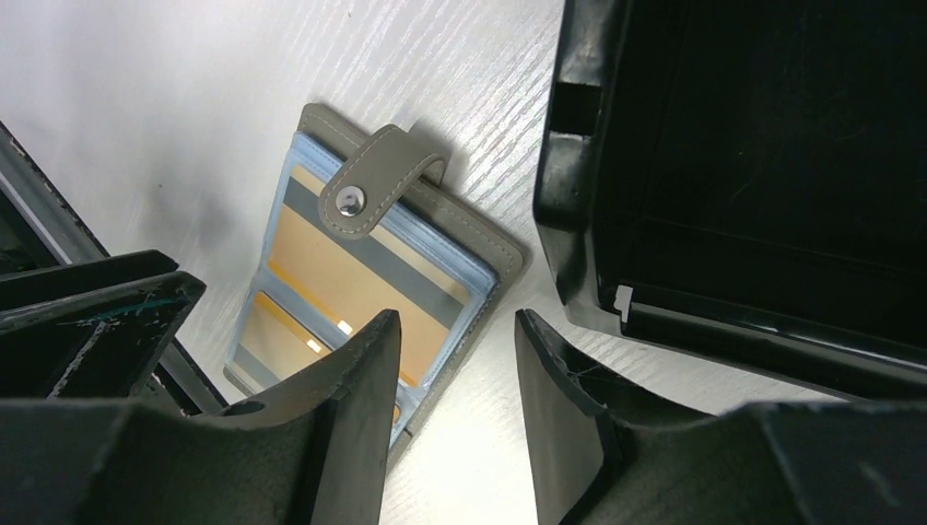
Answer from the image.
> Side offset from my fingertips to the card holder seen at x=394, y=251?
The lateral offset of the card holder seen at x=394, y=251 from the gripper fingertips is 0.024 m left.
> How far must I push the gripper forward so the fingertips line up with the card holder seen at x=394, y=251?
Along the tool axis, the card holder seen at x=394, y=251 sits beyond the tool tip by 0.036 m.
